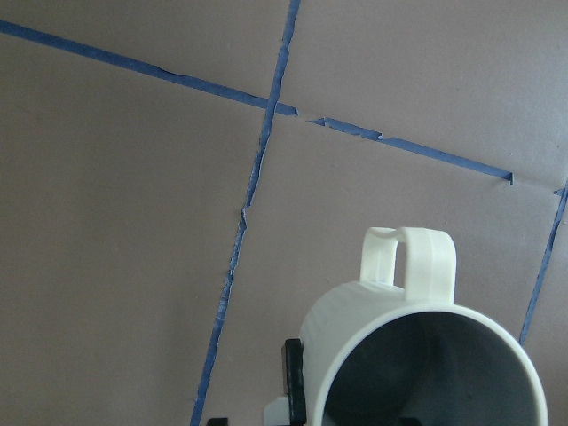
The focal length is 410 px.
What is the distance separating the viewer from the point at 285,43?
0.403m

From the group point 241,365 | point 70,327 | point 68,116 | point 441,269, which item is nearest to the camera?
point 441,269

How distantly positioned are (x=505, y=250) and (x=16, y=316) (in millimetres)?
535

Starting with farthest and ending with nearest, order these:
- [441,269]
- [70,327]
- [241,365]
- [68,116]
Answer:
[241,365] → [70,327] → [68,116] → [441,269]

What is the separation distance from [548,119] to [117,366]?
558 millimetres

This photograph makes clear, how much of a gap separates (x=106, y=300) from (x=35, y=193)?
0.383 feet

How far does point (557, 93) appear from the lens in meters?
0.495

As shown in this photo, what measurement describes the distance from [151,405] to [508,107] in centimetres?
51.2

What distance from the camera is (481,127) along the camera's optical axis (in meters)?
0.474

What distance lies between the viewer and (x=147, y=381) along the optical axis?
1.358ft

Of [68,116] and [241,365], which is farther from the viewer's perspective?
[241,365]

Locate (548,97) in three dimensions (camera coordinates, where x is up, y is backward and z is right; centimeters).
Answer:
(14.2, -49.2, 31.7)

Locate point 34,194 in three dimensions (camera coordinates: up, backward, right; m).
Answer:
(0.018, -0.364, -0.221)

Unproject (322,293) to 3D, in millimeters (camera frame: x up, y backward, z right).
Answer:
(-85, -451, 42)

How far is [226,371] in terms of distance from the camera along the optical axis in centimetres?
43.4

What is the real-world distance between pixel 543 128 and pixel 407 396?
409 mm

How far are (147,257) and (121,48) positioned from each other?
0.192 m

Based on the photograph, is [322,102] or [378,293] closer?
[378,293]

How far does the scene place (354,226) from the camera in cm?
45.0

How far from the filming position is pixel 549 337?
54.6 centimetres

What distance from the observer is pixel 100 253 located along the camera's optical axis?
15.18 inches

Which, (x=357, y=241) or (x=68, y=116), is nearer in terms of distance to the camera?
(x=68, y=116)

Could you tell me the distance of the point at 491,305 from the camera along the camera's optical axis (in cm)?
51.3
